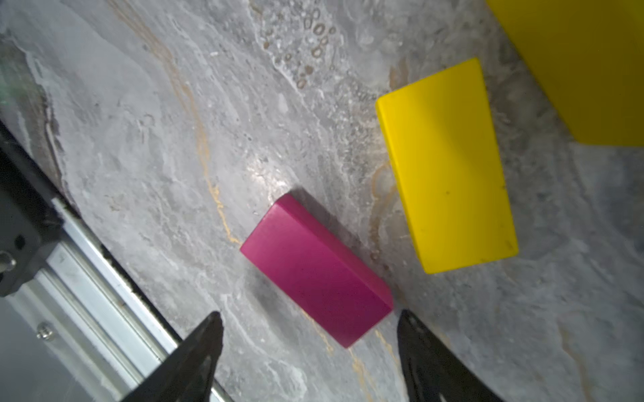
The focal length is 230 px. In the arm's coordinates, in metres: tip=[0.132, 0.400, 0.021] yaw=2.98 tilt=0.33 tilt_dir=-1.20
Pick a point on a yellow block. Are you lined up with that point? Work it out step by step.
Yellow block: at (446, 166)
Going straight down, the gripper lands at: (314, 324)
Gap right in the image ≈ 0.043 m
Gap up in the image ≈ 0.063 m
Image right, in the arm's axes = (cos(yaw), sin(yaw)) = (cos(2.98), sin(2.98)) = (-0.987, 0.161)
Image up, in the arm's axes = (-sin(yaw), cos(yaw)) = (-0.161, -0.987)
Move = gap right × image right + gap up × image up = 0.043 × (-0.987, 0.161) + 0.063 × (-0.161, -0.987) = (-0.053, -0.055) m
Goal = tip + move = (0.132, 0.400) + (-0.053, -0.055) = (0.079, 0.345) m
Distance to move = √((-0.053)² + (-0.055)²) = 0.076 m
Lined up (within 0.02 m)? 0.076 ≥ 0.02, so no
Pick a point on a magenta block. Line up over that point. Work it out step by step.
Magenta block: at (317, 270)
Going straight down, the gripper lands at: (314, 324)
Gap right in the image ≈ 0.001 m
Gap up in the image ≈ 0.024 m
Image right, in the arm's axes = (cos(yaw), sin(yaw)) = (cos(2.98), sin(2.98)) = (-0.987, 0.161)
Image up, in the arm's axes = (-sin(yaw), cos(yaw)) = (-0.161, -0.987)
Move = gap right × image right + gap up × image up = 0.001 × (-0.987, 0.161) + 0.024 × (-0.161, -0.987) = (-0.005, -0.024) m
Goal = tip + move = (0.132, 0.400) + (-0.005, -0.024) = (0.127, 0.376) m
Distance to move = √((-0.005)² + (-0.024)²) = 0.025 m
Lined up before the move (within 0.02 m)? 0.025 ≥ 0.02, so no
